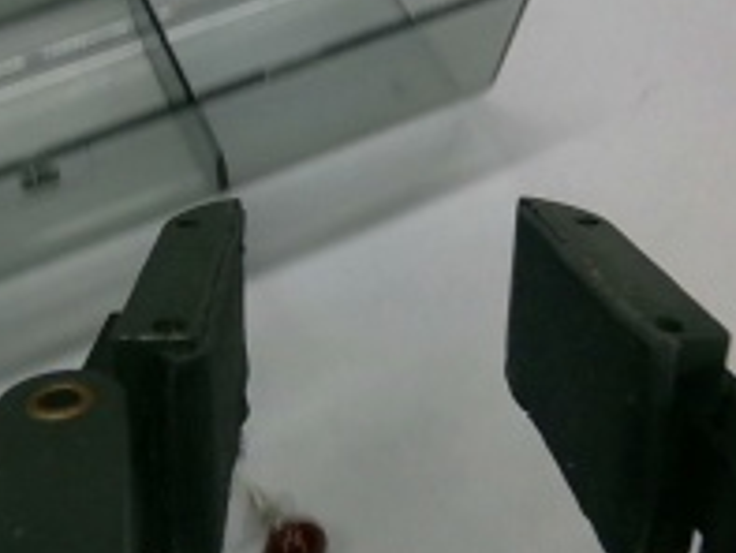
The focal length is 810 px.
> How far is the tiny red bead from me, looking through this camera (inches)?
The tiny red bead sits about 5.4 in away.
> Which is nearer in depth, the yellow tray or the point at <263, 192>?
I don't see a yellow tray.
